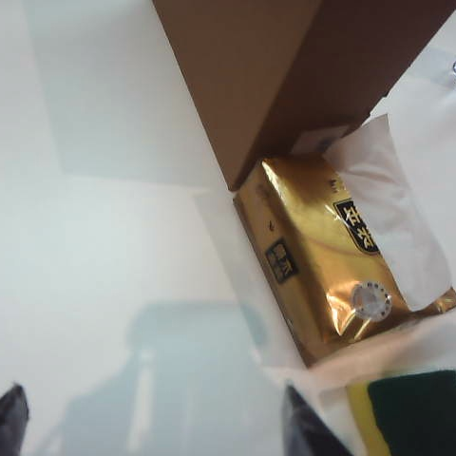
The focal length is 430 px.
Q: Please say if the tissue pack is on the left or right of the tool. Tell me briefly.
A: Right for the tissue pack.
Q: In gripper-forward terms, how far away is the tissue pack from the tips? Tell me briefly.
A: 0.152 m.
